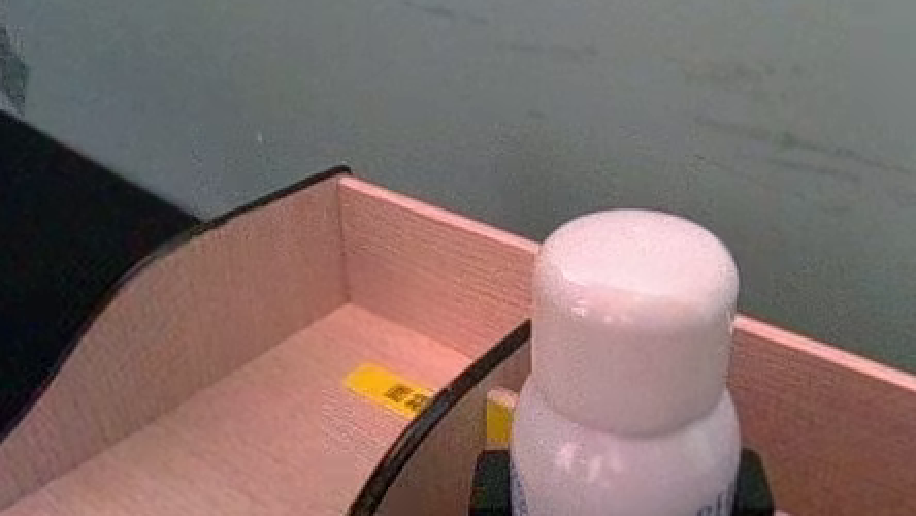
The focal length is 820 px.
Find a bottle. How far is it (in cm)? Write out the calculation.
Position in the image: (624, 448)
Endpoints: (512, 435), (737, 432)
Span in pixels = sqrt((737 - 512)^2 + (435 - 432)^2) = 225 px
Physical span: about 3.8 cm
Depth = focal length * physical span / span in pixels = 820 * 3.8 / 225 = 13.8 cm
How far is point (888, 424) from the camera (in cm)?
21.2
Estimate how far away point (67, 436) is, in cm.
23.3
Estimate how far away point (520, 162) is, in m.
0.36
